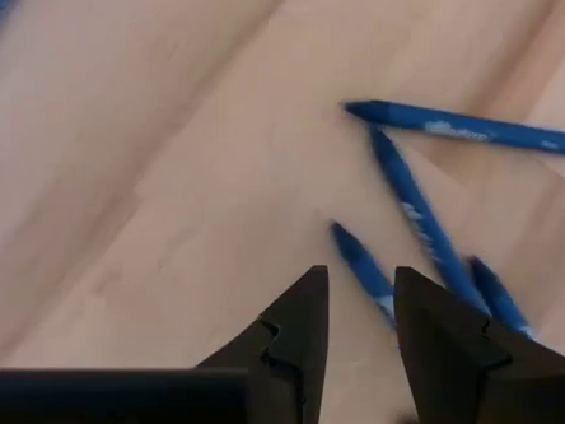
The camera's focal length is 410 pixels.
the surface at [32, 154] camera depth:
0.13 metres
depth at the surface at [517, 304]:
0.13 metres
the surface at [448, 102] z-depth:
0.14 metres
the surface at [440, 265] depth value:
0.13 metres
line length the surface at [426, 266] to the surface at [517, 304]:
0.04 metres
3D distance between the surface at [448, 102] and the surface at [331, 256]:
0.07 metres
